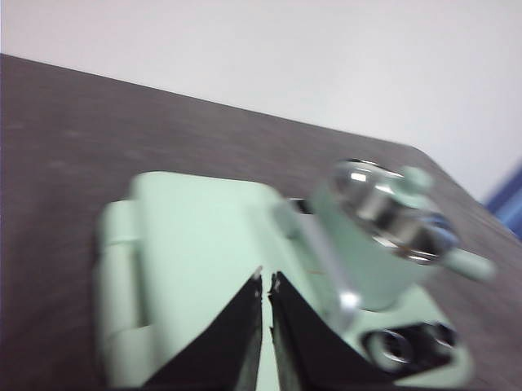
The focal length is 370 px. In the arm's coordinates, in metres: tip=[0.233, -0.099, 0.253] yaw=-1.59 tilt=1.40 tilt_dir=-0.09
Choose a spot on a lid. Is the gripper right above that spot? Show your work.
Lid: pixel (391, 216)
Going straight down, the gripper lands: below the image
Gap right in the image ≈ 0.172 m
Gap up in the image ≈ 0.234 m
Image right, in the arm's axes = (cos(yaw), sin(yaw)) = (cos(-1.59), sin(-1.59)) = (-0.019, -1.000)
Image up, in the arm's axes = (-sin(yaw), cos(yaw)) = (1.000, -0.019)
Move = gap right · image right + gap up · image up = 0.172 · (-0.019, -1.000) + 0.234 · (1.000, -0.019) = (0.231, -0.176) m
Target = tip + move = (0.233, -0.099) + (0.231, -0.176) = (0.464, -0.275) m
Distance to move = √(0.231² + (-0.176)²) = 0.290 m
Lined up (within 0.02 m)? 0.290 ≥ 0.02, so no
